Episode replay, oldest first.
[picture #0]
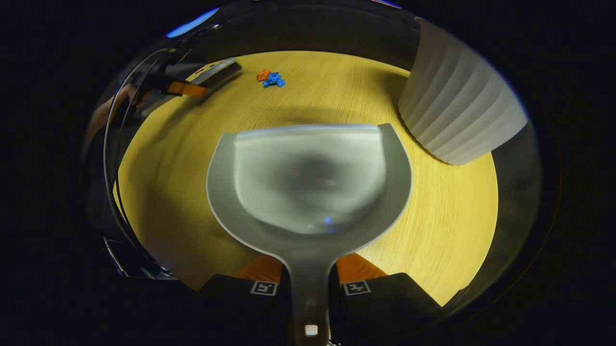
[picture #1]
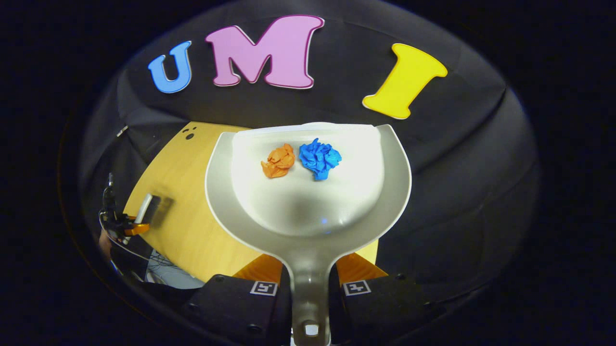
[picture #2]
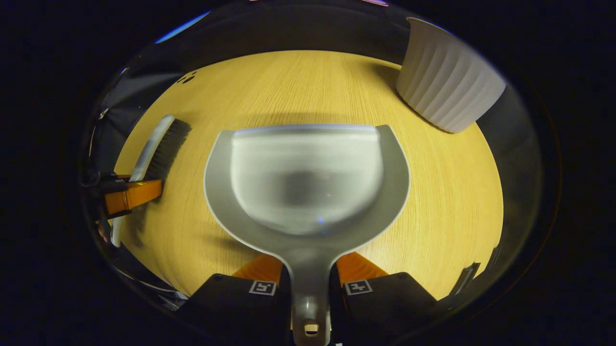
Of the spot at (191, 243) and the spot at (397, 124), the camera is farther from the spot at (397, 124).
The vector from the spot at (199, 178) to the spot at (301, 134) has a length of 15.3 cm.
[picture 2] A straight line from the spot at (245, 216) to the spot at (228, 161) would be 7.2 cm long.
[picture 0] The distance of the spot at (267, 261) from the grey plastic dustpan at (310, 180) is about 9.3 cm.
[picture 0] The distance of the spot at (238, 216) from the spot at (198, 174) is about 13.1 cm.
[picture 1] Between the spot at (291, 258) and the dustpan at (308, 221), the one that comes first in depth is the spot at (291, 258).
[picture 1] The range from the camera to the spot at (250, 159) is 16.6 cm.
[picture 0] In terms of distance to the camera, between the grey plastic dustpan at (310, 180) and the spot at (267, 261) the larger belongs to the grey plastic dustpan at (310, 180).
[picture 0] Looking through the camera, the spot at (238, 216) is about 12.8 cm away.
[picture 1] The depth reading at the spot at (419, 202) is 59.5 cm.
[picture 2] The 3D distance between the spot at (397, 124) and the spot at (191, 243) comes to 35.8 cm.
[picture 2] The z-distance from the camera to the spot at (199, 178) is 17.3 cm.
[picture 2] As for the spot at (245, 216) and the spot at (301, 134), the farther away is the spot at (301, 134).
